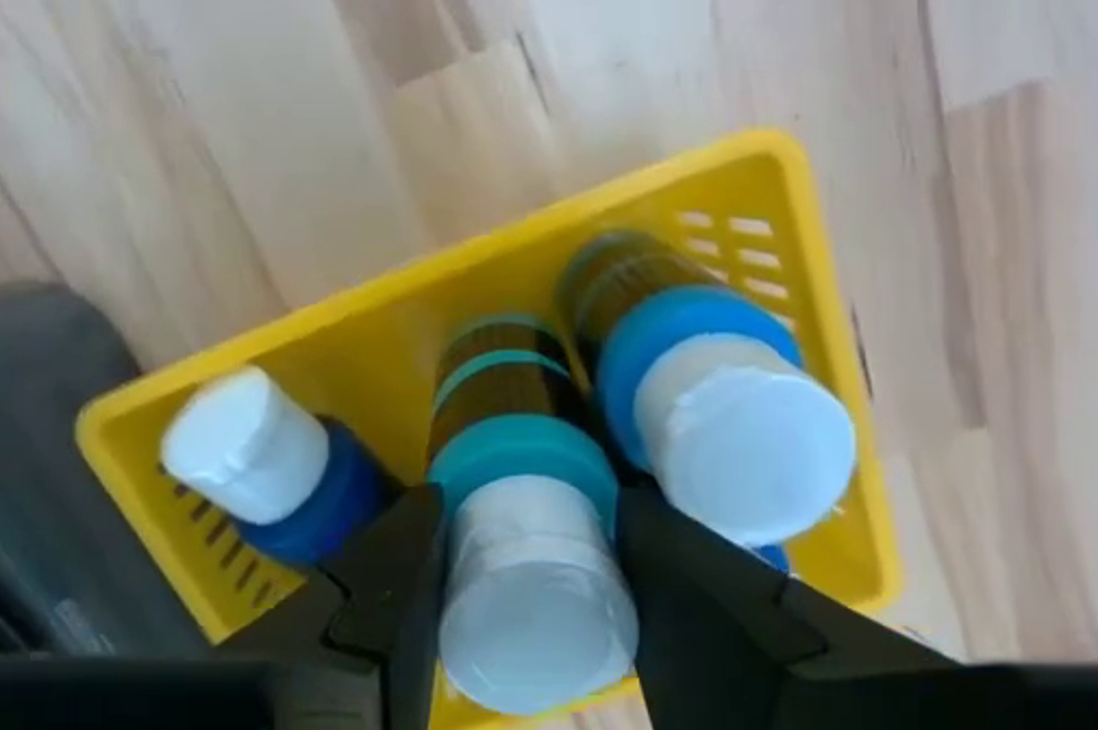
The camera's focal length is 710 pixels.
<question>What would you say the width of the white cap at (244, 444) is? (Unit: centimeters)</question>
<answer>3.1 centimeters or so.</answer>
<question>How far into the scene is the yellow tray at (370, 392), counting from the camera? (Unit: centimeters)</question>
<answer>Estimated at 20.2 centimeters.</answer>
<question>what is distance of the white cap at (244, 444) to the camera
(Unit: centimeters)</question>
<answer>Somewhere near 13.6 centimeters.</answer>
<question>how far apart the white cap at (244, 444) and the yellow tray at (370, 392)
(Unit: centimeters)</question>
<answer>Around 6.8 centimeters, point to point.</answer>
